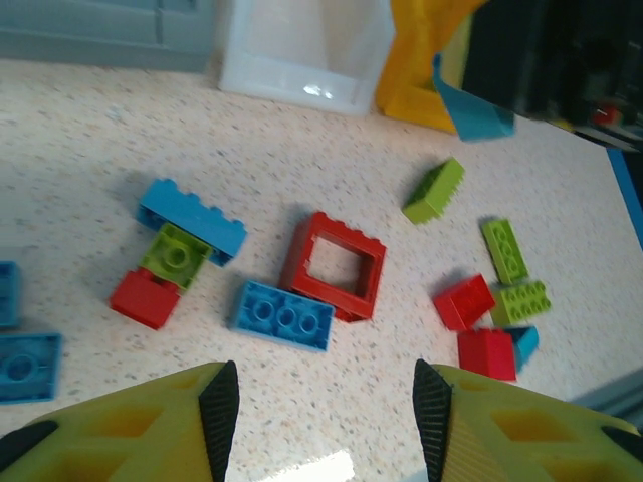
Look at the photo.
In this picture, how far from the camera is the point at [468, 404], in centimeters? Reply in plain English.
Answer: The z-distance from the camera to the point at [468, 404] is 6.8 cm.
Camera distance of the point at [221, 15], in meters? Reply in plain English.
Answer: The camera sees the point at [221, 15] at a depth of 0.317 m.
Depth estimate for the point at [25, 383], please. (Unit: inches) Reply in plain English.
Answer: The distance from the camera to the point at [25, 383] is 7.3 in.
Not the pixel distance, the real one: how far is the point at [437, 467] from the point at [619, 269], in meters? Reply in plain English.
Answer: In the real scene, the point at [437, 467] and the point at [619, 269] are separated by 0.556 m, point to point.
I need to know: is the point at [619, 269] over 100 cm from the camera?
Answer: No
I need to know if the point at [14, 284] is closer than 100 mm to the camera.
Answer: No
